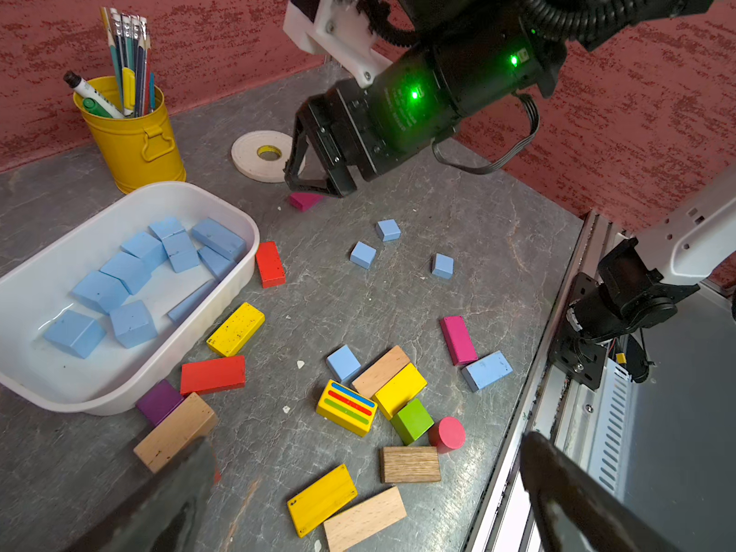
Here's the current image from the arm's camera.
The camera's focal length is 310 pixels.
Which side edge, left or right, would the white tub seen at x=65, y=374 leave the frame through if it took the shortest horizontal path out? left
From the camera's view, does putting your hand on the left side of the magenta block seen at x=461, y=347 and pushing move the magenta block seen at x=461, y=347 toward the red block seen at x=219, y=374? no
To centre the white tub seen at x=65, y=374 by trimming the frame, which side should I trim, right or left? right
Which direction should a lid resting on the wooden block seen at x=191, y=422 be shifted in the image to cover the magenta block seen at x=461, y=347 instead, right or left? right
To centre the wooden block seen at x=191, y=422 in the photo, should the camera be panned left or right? left
